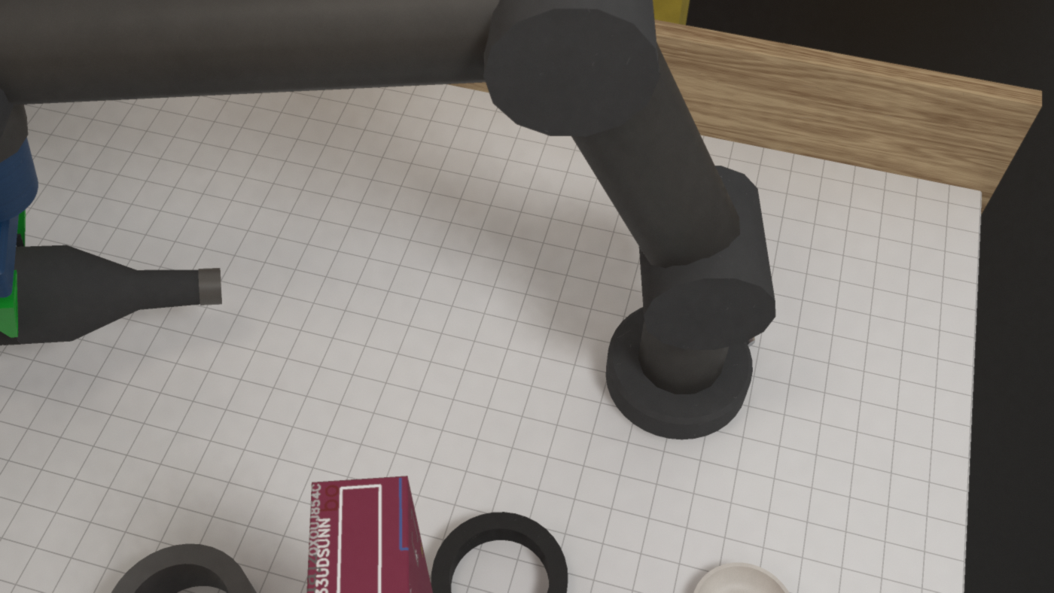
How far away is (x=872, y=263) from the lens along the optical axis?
3.280 ft

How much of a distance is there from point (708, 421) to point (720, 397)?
0.023 m

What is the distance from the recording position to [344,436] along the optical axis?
2.942 ft

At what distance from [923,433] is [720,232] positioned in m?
0.315

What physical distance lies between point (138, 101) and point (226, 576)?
0.566 m

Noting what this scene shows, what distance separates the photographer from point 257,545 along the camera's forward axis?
2.763 feet

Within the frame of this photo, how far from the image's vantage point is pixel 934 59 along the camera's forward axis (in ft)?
6.992

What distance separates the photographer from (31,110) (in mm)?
1111

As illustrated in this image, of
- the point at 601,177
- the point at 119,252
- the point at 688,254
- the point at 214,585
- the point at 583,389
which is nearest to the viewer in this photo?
the point at 601,177

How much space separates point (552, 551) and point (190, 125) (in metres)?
0.596

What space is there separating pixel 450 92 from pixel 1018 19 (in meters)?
1.577

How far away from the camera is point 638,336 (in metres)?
0.912

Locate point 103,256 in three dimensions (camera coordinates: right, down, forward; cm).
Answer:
(-40.0, -3.8, 100.4)

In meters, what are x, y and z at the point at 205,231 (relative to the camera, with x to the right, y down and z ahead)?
(-0.309, -0.063, 1.021)

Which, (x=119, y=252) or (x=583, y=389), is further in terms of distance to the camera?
(x=119, y=252)

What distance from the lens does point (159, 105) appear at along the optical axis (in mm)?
1116

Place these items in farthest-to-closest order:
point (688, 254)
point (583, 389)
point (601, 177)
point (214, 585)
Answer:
point (583, 389) → point (214, 585) → point (688, 254) → point (601, 177)

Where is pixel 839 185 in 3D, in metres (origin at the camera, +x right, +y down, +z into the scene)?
(0.310, -0.110, 1.054)

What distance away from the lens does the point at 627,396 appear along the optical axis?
0.881 metres

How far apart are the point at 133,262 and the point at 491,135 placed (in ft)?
1.217

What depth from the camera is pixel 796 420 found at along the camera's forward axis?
2.972 feet

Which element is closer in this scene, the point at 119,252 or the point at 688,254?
the point at 688,254

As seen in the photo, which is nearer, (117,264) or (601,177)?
(601,177)
